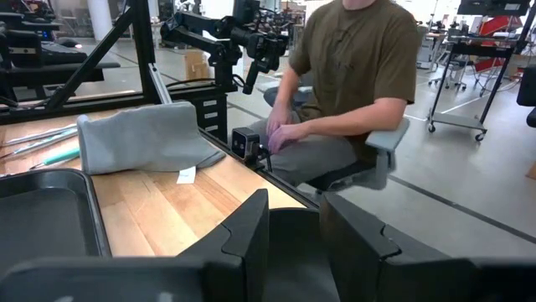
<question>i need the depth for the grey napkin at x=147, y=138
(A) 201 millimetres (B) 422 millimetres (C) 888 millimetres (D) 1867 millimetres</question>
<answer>B</answer>
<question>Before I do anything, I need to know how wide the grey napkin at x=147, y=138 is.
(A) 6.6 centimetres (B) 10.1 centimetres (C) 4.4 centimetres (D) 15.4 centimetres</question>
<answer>B</answer>
